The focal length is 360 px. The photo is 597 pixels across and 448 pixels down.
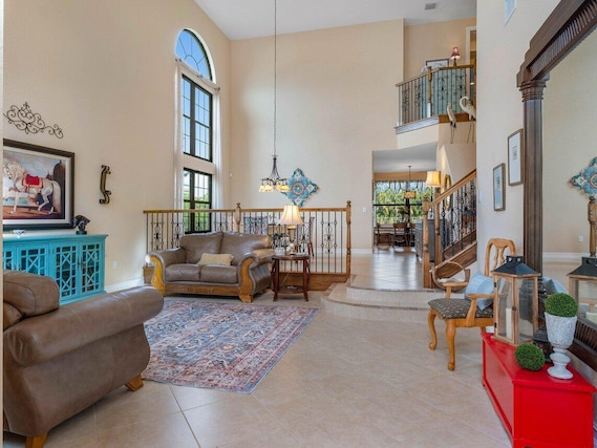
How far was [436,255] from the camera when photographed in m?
4.74

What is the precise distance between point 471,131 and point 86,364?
22.9ft

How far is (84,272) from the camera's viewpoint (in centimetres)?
488

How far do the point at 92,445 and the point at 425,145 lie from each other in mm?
7715

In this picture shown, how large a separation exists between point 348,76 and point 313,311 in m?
6.66

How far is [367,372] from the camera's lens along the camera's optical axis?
2.74 meters

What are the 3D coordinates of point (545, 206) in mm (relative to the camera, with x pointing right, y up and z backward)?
(1727, 125, -2477)

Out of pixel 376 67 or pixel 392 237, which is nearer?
pixel 376 67

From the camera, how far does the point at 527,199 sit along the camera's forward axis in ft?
8.44

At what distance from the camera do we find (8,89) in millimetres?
4178

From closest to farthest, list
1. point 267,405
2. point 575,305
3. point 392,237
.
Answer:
point 575,305
point 267,405
point 392,237

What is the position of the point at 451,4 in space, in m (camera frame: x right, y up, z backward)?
(3.57, 5.10, -8.25)

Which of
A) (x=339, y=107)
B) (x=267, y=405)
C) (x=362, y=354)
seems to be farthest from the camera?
(x=339, y=107)

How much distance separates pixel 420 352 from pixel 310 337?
1061 mm

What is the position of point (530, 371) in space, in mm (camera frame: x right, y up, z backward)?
(1204, -768, -1838)

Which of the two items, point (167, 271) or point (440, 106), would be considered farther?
point (440, 106)

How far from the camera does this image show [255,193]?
963 centimetres

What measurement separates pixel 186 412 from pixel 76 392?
2.03 feet

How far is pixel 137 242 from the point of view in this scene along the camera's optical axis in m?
6.36

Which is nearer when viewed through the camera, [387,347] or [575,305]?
[575,305]

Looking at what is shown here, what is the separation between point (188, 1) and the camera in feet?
25.7

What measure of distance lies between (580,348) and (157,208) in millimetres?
6663

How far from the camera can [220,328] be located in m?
3.90
